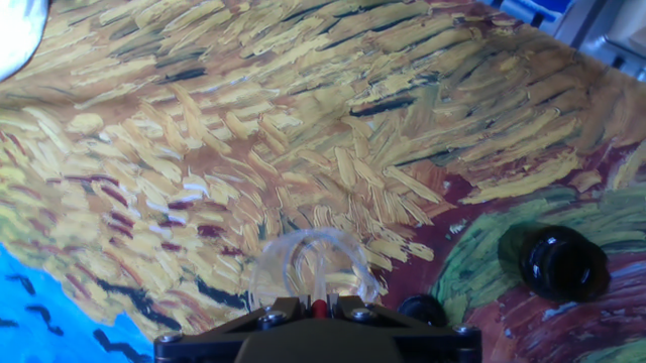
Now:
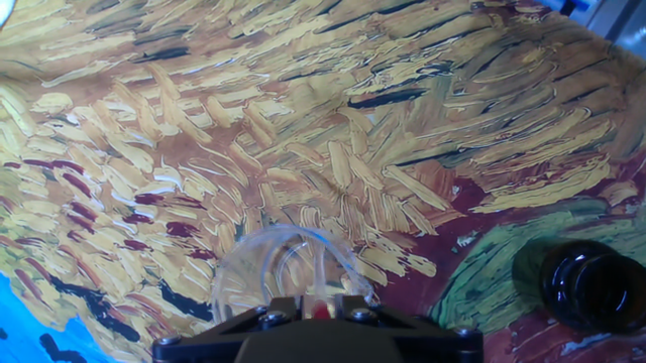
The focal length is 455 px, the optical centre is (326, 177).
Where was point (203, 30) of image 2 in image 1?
[217, 52]
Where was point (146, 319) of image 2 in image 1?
[186, 310]
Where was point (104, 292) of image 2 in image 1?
[146, 290]
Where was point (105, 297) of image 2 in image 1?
[147, 294]
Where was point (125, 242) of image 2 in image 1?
[162, 245]
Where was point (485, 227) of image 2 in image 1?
[473, 216]
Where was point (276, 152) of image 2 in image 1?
[288, 159]
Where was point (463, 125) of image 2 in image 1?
[451, 128]
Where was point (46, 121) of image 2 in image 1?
[81, 139]
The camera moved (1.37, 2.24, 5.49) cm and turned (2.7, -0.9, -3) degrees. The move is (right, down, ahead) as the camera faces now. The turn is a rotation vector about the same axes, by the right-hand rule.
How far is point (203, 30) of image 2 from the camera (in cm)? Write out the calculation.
In image 1: (217, 52)
Lens distortion: small
With the camera's turn undone = (217, 52) rotated by (-2.7, 0.9, 3) degrees = (232, 70)
Disparity in y = 70 − 30 = 40 px
Pixels from centre = 70 − 177 = -107 px
Depth = (focal length × move down − pixels from centre × move ahead) ÷ disparity = (455 × 2.24 − (-107) × 5.49) ÷ 40 = (1019.2 − (-587.43)) ÷ 40 = 1606.63 ÷ 40 = 40.2 cm
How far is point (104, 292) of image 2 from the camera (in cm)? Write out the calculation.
In image 1: (146, 290)
Lens distortion: small
With the camera's turn undone = (146, 290) rotated by (-2.7, 0.9, 3) degrees = (146, 303)
Disparity in x = 146 − 104 = 42 px
Pixels from centre = 146 − 326 = -180 px
Depth = (focal length × move right − pixels from centre × move ahead) ÷ disparity = (455 × 1.37 − (-180) × 5.49) ÷ 42 = (623.35 − (-988.2)) ÷ 42 = 1611.55 ÷ 42 = 38.4 cm
